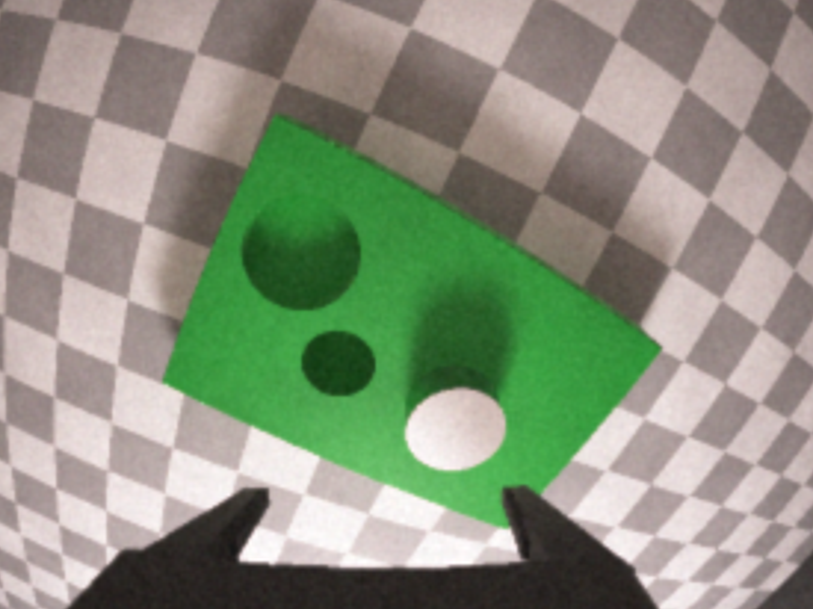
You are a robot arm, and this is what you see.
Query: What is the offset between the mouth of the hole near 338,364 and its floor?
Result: about 24 millimetres
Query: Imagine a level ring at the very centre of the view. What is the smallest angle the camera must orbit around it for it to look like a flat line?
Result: about 69°
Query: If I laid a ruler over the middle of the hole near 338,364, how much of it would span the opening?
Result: about 35 millimetres
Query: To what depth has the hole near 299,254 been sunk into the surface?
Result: about 15 millimetres
